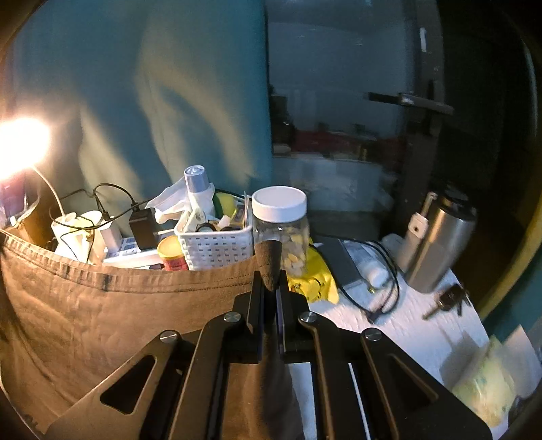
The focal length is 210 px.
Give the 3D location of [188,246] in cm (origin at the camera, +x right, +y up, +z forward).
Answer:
(-10.1, -3.2, 25.2)

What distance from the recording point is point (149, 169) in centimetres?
29.3

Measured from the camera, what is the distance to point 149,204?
279 mm

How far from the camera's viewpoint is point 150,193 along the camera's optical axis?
1.037ft

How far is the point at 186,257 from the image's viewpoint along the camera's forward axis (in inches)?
10.39

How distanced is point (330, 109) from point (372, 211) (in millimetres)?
248

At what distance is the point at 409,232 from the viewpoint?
0.849ft

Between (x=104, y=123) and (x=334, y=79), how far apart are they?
39.2cm

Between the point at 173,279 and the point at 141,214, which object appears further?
the point at 141,214

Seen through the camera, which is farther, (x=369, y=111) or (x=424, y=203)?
(x=369, y=111)

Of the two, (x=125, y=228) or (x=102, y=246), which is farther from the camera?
(x=125, y=228)

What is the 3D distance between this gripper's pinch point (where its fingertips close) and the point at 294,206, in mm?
121

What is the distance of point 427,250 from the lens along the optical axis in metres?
0.24

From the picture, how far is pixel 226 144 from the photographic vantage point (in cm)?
25.2

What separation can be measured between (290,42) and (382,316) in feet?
1.46

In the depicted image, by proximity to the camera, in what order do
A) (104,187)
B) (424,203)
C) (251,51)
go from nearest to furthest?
1. (251,51)
2. (424,203)
3. (104,187)

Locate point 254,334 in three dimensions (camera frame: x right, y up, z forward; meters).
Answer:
(-0.005, -0.043, 0.070)

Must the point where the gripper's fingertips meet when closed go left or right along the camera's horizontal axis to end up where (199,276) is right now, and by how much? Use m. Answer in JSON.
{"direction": "left", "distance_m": 0.066}

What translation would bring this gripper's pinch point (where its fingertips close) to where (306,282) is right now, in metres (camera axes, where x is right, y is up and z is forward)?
(0.049, -0.044, 0.135)

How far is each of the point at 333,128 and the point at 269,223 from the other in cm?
24.1

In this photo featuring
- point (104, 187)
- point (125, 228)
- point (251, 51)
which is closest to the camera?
point (251, 51)

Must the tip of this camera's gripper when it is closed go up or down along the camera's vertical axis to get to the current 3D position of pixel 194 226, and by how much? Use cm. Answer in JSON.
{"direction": "up", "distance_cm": 3.0}

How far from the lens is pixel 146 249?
1.119ft

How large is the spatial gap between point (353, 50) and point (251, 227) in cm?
34.5

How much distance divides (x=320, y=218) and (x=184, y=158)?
0.30m

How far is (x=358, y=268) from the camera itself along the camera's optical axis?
30.2 cm

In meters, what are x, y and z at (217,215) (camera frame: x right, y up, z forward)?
(-0.072, 0.008, 0.291)
